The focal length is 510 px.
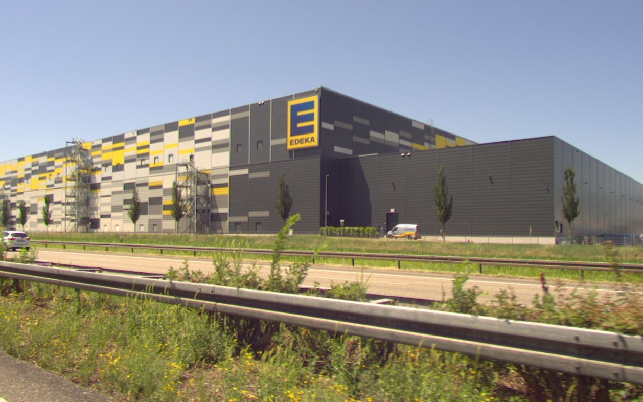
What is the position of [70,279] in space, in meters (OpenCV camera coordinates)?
(-4.05, 1.23, 7.95)

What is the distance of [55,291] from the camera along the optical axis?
38.3ft

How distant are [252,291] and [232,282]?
2986 millimetres

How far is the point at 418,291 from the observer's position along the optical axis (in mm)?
14248

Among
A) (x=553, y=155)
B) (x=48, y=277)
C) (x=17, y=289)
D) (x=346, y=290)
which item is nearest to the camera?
(x=48, y=277)

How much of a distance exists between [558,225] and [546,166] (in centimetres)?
901

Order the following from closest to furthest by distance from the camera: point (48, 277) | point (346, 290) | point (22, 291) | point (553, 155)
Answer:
point (48, 277) < point (22, 291) < point (346, 290) < point (553, 155)

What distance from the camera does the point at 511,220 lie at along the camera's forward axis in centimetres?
8131

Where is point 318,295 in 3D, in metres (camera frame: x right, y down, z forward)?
(-0.07, 2.20, 12.18)

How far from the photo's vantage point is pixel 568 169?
55816mm

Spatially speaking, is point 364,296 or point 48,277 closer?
point 48,277

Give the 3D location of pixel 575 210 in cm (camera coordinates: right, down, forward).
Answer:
(2642, 101, 5491)

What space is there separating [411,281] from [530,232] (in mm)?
67386

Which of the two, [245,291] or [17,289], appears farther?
[245,291]

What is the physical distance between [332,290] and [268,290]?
171 cm

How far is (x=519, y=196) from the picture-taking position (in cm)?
8075

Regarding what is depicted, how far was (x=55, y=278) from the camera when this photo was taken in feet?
26.9

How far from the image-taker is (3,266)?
9.62m

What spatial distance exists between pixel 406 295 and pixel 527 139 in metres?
74.4

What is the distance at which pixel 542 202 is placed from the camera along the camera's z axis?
258 ft

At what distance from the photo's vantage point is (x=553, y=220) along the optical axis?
7761 centimetres

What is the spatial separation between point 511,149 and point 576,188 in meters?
27.5

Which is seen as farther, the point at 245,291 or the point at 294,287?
the point at 294,287
